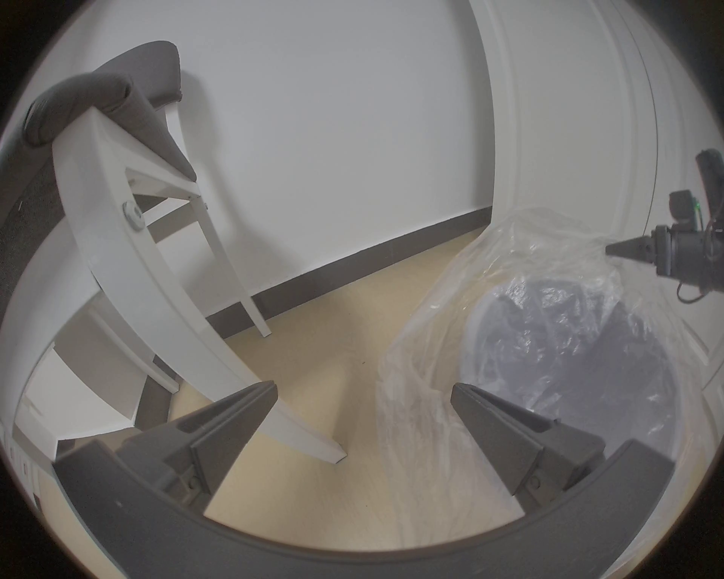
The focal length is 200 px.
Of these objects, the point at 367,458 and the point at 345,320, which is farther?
the point at 345,320

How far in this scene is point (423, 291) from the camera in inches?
21.40

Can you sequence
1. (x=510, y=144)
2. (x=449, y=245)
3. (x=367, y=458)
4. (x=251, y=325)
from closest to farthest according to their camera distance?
(x=367, y=458), (x=510, y=144), (x=251, y=325), (x=449, y=245)

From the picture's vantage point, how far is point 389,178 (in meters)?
0.524

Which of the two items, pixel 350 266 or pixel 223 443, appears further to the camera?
pixel 350 266

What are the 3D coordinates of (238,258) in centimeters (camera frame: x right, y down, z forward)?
(-32.0, -8.3, 45.0)

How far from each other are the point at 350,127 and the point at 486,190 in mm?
669

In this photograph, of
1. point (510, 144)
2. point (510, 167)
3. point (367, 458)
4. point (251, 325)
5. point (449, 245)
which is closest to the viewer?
point (367, 458)

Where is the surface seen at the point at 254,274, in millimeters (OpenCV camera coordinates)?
(-293, -44, 491)

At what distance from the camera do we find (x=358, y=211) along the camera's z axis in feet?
1.762

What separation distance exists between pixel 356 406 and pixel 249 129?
2.012ft

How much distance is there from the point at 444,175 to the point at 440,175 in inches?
0.80

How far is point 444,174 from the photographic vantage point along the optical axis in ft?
1.955

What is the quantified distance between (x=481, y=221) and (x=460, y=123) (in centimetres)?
44.5

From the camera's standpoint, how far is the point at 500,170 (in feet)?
1.302

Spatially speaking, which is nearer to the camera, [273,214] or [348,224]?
[273,214]

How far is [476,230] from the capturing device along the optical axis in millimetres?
792

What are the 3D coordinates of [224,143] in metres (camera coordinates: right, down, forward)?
(-0.298, -0.320, 0.305)

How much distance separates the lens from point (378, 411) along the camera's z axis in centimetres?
31.0

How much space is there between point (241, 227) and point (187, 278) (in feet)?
0.656

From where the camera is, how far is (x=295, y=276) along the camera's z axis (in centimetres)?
54.7

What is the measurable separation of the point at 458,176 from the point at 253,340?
0.888 m

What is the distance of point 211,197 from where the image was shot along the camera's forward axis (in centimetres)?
35.1
